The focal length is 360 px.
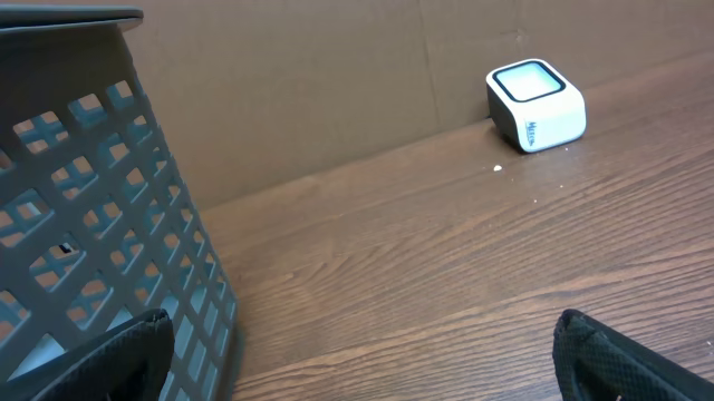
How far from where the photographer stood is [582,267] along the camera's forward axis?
30.0 centimetres

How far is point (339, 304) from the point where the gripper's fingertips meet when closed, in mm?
260

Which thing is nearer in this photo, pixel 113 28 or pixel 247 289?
pixel 113 28

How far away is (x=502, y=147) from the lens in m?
0.52

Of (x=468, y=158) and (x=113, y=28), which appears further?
(x=468, y=158)

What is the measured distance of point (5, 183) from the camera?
134 mm

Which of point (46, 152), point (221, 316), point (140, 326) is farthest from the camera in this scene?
point (221, 316)

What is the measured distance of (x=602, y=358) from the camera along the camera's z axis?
72mm

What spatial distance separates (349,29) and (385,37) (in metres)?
0.06

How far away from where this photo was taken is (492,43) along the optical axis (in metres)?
0.57

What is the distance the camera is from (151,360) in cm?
8.5

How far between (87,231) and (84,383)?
0.13 metres

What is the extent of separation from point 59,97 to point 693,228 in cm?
44.5

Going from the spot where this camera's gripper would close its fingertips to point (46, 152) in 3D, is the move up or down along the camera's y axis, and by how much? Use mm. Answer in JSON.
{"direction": "up", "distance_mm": 55}

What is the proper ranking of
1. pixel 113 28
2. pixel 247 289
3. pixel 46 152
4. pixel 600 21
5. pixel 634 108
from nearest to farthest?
1. pixel 46 152
2. pixel 113 28
3. pixel 247 289
4. pixel 634 108
5. pixel 600 21

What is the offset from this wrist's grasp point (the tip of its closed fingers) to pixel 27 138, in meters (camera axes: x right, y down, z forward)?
(-0.138, -0.060, 0.055)

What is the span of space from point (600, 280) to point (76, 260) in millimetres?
344

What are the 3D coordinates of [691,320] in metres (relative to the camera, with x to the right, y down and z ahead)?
(0.222, 0.079, 0.240)

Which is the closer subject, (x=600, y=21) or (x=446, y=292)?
(x=446, y=292)

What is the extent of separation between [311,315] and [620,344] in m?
0.30

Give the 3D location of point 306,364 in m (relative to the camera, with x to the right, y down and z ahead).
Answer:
(-0.043, 0.135, 0.298)

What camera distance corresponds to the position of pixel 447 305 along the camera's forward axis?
308 millimetres

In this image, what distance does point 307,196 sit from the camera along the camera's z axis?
1.857ft

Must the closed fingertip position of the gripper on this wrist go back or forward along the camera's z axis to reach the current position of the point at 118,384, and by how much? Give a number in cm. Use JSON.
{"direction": "back", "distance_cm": 2.0}

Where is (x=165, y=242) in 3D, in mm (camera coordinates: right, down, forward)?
(-136, 28, 253)

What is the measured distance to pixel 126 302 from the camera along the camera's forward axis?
0.18 metres

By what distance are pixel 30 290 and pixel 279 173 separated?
51.7cm
